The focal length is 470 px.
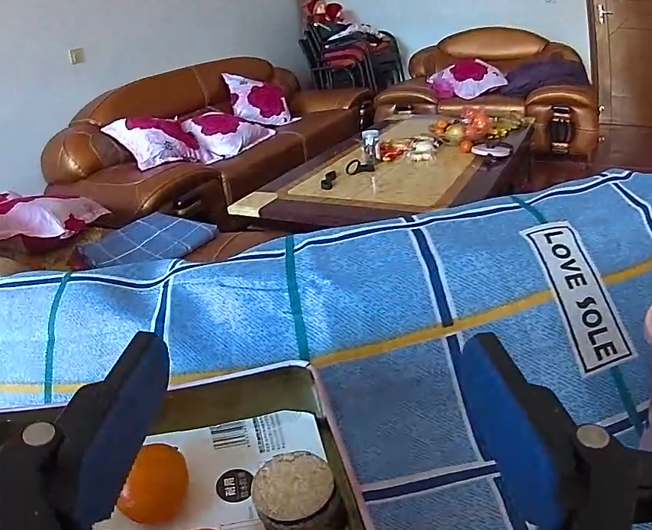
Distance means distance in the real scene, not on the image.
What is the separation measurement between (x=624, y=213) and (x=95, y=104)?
2645mm

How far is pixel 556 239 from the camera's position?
0.254m

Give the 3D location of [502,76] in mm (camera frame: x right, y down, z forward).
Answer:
(1241, -1274, 2903)

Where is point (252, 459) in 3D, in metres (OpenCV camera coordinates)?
(-0.035, 0.095, 0.212)

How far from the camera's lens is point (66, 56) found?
2155 mm

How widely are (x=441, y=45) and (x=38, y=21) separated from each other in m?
2.907

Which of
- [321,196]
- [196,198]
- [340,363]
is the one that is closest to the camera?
[340,363]

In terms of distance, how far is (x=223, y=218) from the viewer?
2009 mm

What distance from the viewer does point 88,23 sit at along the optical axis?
2.219m

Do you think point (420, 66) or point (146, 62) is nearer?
point (146, 62)

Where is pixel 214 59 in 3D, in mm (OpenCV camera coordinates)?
(-815, -1489, 3135)

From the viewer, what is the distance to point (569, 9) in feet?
9.964

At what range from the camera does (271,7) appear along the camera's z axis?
358.4cm

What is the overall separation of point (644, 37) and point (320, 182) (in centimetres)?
335.0

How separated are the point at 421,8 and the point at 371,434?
411.9 cm

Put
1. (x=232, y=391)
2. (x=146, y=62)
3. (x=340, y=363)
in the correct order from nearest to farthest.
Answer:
(x=232, y=391) < (x=340, y=363) < (x=146, y=62)

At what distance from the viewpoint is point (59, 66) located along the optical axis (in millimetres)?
2135

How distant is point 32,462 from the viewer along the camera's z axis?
0.065 m

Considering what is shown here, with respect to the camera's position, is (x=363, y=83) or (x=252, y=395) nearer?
(x=252, y=395)

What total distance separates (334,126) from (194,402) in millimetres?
2803

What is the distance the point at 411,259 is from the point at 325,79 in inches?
145.82

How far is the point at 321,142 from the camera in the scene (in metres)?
2.723

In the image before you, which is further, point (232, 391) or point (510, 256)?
point (510, 256)
